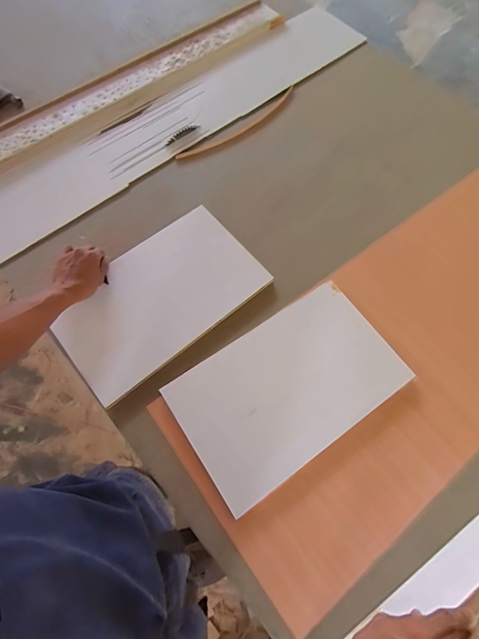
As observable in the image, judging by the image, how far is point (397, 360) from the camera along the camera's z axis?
2.182 feet

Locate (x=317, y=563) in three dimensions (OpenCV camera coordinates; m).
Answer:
(0.116, 0.368, 0.567)

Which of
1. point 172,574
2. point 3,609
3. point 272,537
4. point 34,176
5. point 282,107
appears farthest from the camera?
point 282,107

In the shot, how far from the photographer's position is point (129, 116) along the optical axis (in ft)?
2.84

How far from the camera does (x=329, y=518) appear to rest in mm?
595

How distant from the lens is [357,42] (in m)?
0.98

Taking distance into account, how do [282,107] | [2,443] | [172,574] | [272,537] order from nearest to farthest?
[172,574] → [272,537] → [282,107] → [2,443]

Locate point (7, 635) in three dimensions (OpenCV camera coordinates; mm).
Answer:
(-143, 193, 224)

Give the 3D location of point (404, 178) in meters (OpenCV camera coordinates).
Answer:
(0.376, -0.324, 0.816)

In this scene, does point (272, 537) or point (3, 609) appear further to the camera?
point (272, 537)

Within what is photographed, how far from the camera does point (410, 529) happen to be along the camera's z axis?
59.7 cm

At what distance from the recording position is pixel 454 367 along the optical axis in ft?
2.07

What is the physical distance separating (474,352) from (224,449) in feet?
1.48

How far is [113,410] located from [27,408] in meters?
0.92

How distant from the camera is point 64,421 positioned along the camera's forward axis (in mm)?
1327

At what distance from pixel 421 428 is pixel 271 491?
0.914 ft

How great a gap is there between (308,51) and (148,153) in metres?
0.55

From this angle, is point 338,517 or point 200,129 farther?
point 200,129

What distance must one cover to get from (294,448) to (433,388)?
0.868 ft

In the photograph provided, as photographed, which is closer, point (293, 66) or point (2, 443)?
point (293, 66)

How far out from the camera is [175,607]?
0.47 m

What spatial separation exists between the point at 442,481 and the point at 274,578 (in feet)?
1.02

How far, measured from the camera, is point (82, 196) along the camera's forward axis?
0.80 metres
